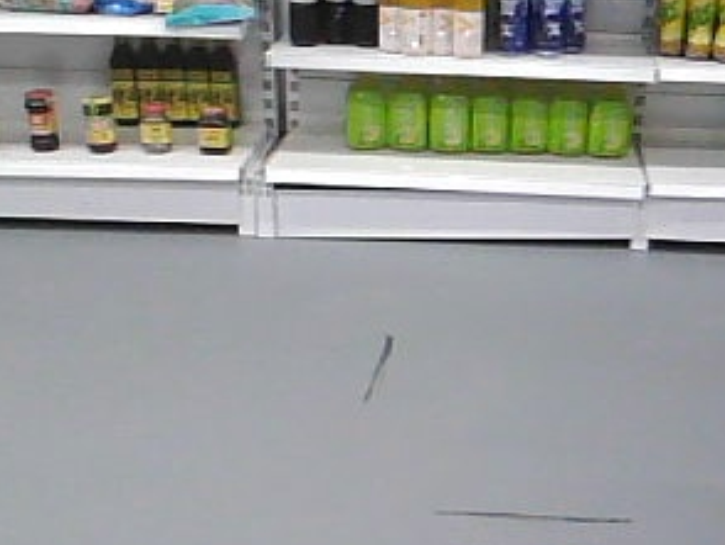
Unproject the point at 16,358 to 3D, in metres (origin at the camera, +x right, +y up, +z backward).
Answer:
(-0.640, -0.166, -2.389)

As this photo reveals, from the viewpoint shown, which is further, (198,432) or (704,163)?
(704,163)

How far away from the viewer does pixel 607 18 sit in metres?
3.123

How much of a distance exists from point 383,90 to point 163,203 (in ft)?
1.937

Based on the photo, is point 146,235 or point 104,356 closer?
point 104,356

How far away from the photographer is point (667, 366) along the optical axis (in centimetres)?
229.9

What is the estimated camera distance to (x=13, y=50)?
10.869 feet

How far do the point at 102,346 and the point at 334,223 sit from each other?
73.4cm

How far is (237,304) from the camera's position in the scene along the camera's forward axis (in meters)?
2.613

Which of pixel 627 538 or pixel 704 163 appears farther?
pixel 704 163

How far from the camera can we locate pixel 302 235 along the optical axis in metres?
2.987

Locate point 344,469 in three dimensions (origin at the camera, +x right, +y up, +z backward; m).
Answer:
(-0.031, -0.319, -1.969)

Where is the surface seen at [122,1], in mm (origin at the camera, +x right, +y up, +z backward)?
(-549, 625, -2986)

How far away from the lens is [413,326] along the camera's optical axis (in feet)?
8.173

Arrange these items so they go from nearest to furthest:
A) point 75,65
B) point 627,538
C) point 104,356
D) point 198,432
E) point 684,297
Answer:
point 627,538, point 198,432, point 104,356, point 684,297, point 75,65

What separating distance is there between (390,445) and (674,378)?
585 mm

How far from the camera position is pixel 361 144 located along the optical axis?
3.092 metres

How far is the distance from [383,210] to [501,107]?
39.6 centimetres

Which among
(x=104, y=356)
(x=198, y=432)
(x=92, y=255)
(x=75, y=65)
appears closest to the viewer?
(x=198, y=432)

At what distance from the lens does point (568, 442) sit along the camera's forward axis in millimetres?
2025

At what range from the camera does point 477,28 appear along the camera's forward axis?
2.814 meters

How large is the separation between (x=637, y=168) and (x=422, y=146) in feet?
1.760

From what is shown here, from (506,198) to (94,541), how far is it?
142.0cm
